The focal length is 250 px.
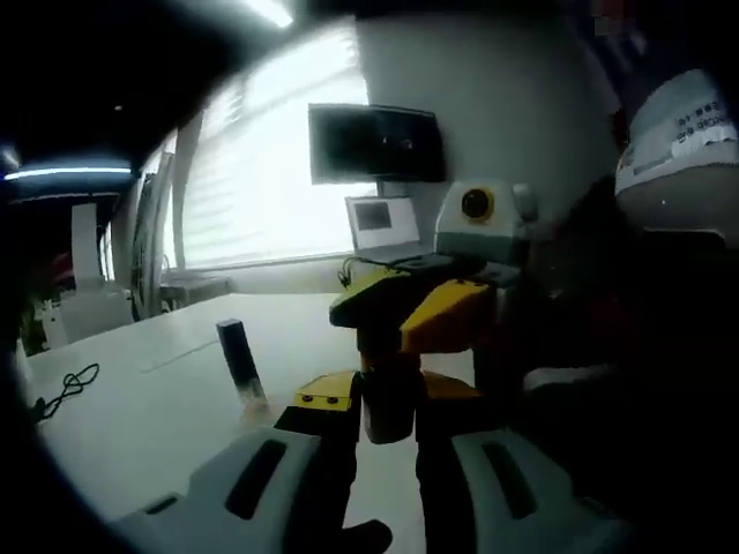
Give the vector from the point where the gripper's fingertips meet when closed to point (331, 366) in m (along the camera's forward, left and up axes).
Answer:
(0.249, 0.074, -0.113)

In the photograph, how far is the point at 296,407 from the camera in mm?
78

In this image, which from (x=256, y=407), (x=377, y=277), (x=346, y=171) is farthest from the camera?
(x=346, y=171)

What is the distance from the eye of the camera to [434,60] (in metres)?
0.971

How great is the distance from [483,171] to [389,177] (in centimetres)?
45.6

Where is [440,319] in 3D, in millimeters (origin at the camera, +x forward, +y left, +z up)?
(89, -23, -20)

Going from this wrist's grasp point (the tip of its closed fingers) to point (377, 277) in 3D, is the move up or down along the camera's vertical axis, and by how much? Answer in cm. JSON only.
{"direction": "up", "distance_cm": 4.5}

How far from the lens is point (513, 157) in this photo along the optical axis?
952mm

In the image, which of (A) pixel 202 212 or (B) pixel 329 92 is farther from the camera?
(A) pixel 202 212

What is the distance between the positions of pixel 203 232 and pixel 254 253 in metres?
0.666

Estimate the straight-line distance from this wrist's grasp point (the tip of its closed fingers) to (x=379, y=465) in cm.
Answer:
13.8

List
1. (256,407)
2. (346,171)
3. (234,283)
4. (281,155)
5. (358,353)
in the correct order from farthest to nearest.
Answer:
(234,283) > (281,155) > (346,171) > (358,353) > (256,407)

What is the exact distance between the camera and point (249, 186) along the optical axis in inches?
57.33

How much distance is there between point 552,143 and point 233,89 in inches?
94.03

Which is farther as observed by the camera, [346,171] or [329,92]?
[329,92]

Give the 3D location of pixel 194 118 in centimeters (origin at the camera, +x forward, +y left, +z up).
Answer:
(159.3, 186.6, 150.4)

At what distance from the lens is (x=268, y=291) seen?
152.0 cm

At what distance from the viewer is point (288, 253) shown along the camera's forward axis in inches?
56.65

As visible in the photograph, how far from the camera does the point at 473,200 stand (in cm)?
17.2

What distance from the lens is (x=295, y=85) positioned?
4.177 ft

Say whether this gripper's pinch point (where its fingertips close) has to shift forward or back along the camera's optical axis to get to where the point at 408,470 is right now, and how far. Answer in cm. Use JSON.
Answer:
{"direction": "forward", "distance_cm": 3.4}

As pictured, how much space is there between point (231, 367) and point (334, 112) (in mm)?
951

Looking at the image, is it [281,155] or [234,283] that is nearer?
[281,155]

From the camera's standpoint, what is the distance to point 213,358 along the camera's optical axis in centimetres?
39.4

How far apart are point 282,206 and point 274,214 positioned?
0.267ft

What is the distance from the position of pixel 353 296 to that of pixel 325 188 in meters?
1.312

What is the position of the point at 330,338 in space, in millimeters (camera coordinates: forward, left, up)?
(495, 101, -152)
